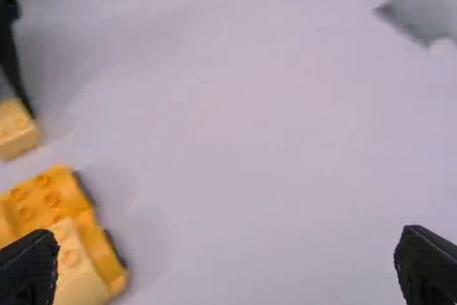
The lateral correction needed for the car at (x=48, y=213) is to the left.
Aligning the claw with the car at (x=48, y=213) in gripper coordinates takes 11 cm left and 7 cm down.
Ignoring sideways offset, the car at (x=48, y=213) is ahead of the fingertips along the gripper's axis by 10 cm.
